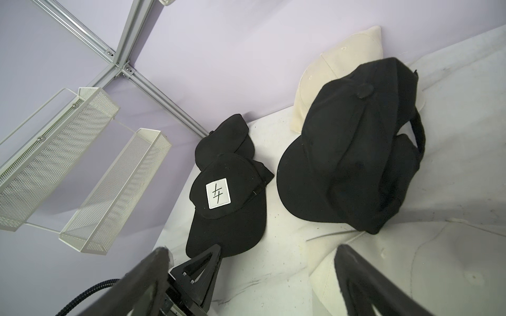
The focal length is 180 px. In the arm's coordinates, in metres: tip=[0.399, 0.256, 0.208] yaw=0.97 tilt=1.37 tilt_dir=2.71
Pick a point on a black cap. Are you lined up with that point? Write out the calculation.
Black cap: at (227, 193)
Going straight down, the gripper lands at: (363, 315)
Gap right in the image ≈ -0.168 m
Gap up in the image ≈ 0.192 m
Image right, in the arm's axes = (cos(yaw), sin(yaw)) = (cos(0.97), sin(0.97)) = (0.565, 0.825)
Image up, in the arm's axes = (-sin(yaw), cos(yaw)) = (-0.825, 0.565)
Move = gap right × image right + gap up × image up = -0.168 × (0.565, 0.825) + 0.192 × (-0.825, 0.565) = (-0.253, -0.030) m
Goal = tip + move = (0.399, 0.256) + (-0.253, -0.030) = (0.146, 0.226) m
Distance to move = √((-0.253)² + (-0.030)²) = 0.255 m
Lined up (within 0.02 m)? 0.255 ≥ 0.02, so no
